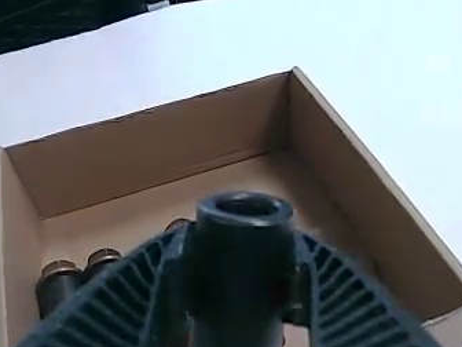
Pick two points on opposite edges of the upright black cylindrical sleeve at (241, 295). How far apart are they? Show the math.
True span ≈ 2.3 cm
Opposite edges: (184, 295), (296, 295)
Span in pixels = 296 - 184 = 112 px
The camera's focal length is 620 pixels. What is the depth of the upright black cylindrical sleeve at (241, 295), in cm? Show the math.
Distance from the camera = focal length × true span / span in pixels = 620 × 2.3 / 112 = 12.7 cm
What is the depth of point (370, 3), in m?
0.46
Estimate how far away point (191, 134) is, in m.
0.31
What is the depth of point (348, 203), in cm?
28.4
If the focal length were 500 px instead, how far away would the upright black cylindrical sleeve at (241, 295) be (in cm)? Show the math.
Distance from the camera = focal length × true span / span in pixels = 500 × 2.3 / 112 = 10.3 cm
